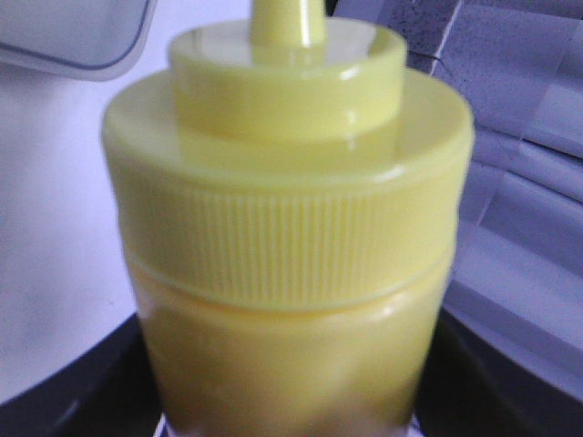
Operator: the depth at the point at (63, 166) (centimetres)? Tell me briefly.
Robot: 21.3 cm from the camera.
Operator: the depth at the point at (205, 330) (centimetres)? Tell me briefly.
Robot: 6.7 cm from the camera.
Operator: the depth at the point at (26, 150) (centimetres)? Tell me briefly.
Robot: 19.6 cm from the camera.
